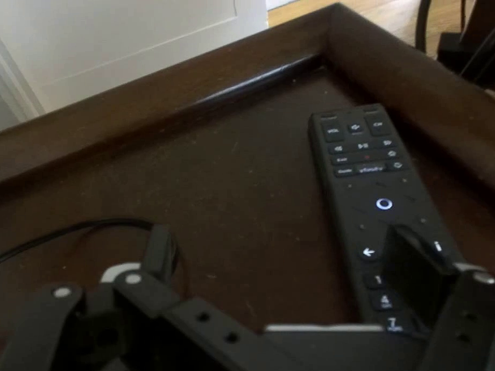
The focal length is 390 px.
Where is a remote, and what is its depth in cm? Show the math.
Location: (377, 197)
Opposite edges: (336, 232), (432, 203)
Span in the image = sqrt((432 - 336)^2 + (232 - 203)^2) = 100 px
Real span: about 4.4 cm
Depth = focal length * real span / span in the image = 390 * 4.4 / 100 = 17.2 cm
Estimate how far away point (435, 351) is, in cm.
7.8
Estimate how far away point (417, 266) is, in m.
0.13
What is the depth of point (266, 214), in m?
0.22
